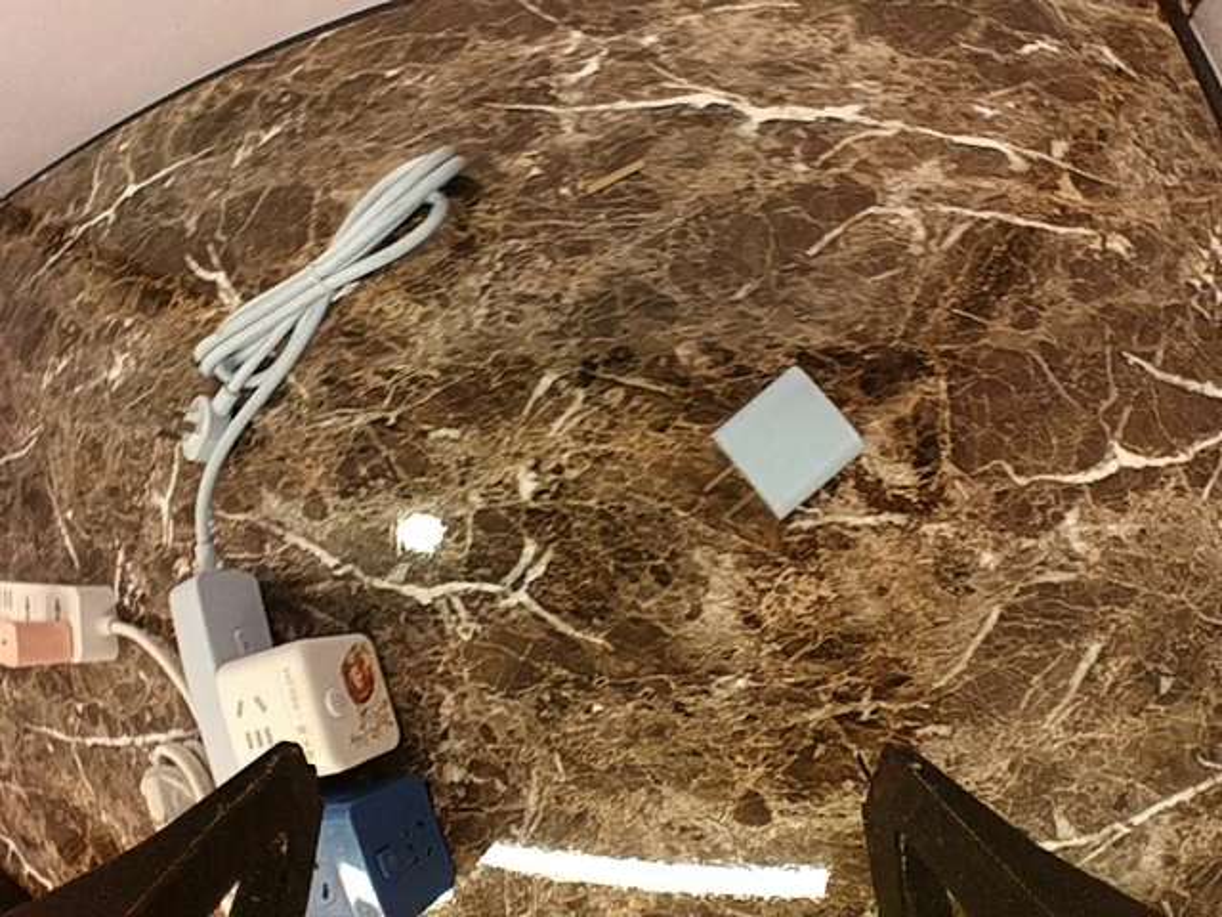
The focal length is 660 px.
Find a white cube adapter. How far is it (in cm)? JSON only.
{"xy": [787, 440], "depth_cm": 23.2}
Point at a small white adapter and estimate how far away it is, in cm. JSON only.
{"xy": [316, 692], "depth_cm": 23.4}
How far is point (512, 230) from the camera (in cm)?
30.4
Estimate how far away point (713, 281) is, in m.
0.275
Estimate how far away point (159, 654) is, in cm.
31.1
